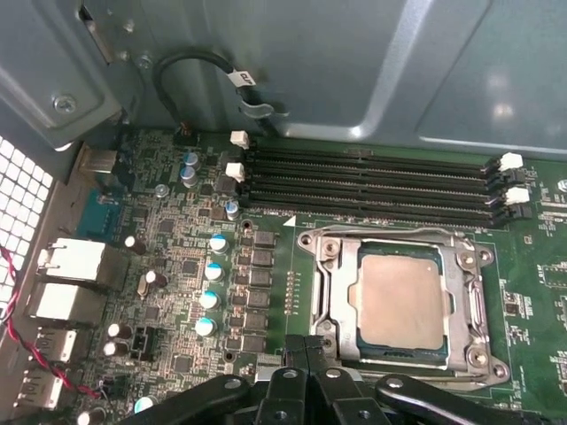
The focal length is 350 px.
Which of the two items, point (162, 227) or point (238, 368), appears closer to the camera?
point (238, 368)

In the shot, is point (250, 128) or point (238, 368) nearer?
point (238, 368)

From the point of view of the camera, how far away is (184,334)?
168mm

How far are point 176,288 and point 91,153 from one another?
80 mm

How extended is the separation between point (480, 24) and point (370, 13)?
0.137 ft

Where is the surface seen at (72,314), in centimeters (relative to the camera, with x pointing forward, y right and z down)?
(14.6, -8.8, 4.1)

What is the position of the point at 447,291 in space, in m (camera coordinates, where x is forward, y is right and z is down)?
(0.170, 0.081, 0.037)

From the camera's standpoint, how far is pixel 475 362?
158 millimetres

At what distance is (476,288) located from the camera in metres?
0.172

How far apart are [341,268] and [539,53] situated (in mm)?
123

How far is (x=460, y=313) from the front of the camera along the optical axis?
16.6cm

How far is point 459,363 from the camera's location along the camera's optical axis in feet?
0.520

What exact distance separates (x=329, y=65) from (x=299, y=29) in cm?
2.4

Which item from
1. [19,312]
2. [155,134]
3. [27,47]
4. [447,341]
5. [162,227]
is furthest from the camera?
[155,134]

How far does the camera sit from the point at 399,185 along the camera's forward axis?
196 millimetres

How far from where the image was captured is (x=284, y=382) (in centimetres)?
10.4

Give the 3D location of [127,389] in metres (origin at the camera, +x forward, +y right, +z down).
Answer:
(0.159, -0.070, 0.079)

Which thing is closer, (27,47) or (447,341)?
(27,47)

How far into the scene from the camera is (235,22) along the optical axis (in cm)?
14.5

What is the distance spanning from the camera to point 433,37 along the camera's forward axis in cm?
14.0

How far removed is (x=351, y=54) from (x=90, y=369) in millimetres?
185

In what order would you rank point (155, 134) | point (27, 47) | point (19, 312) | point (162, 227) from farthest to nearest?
1. point (155, 134)
2. point (162, 227)
3. point (19, 312)
4. point (27, 47)

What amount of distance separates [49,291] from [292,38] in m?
0.150
